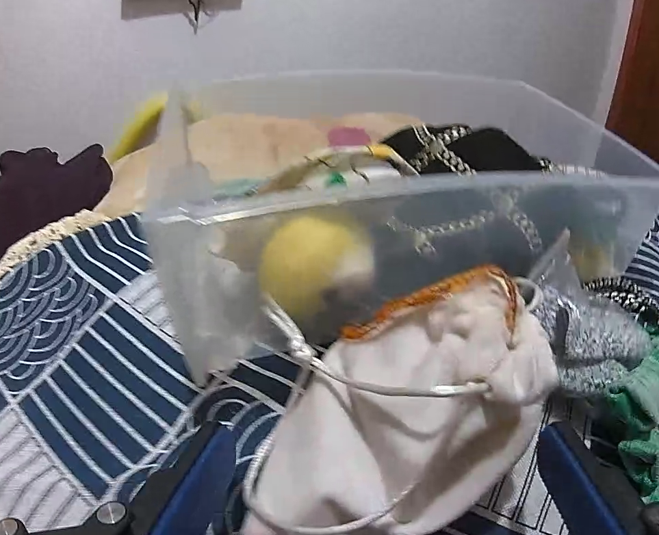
**Ranking the white drawstring pouch seen at (406,419) and the spot seen at (455,144) by distance from the camera, which comes out farther? Tell me briefly.**
The spot seen at (455,144) is the more distant one.

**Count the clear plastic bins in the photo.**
There is one clear plastic bin.

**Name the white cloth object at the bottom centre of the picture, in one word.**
Pouch

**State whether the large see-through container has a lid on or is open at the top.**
It is open at the top, with no lid on.

**What's the distance to pixel (597,263) from the camera position? Tell me briefly.**
Approximately 7.7 inches.

**Along the viewing direction, how far away is the spot seen at (312,261)? Tell me briefly.**
The depth is 5.5 inches.

